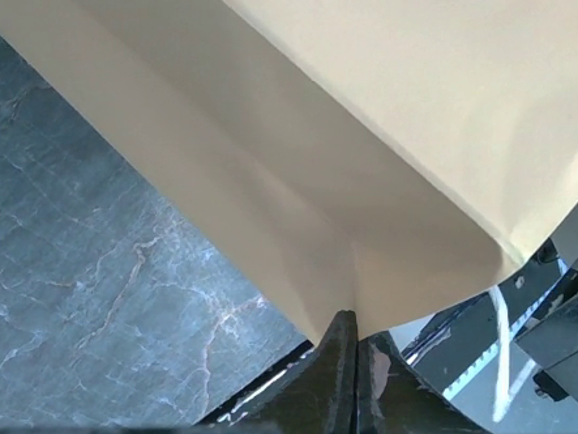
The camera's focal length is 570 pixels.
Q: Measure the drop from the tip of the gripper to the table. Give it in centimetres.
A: 19.4
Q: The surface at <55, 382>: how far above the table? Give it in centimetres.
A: 0.0
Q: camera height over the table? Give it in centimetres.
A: 30.6
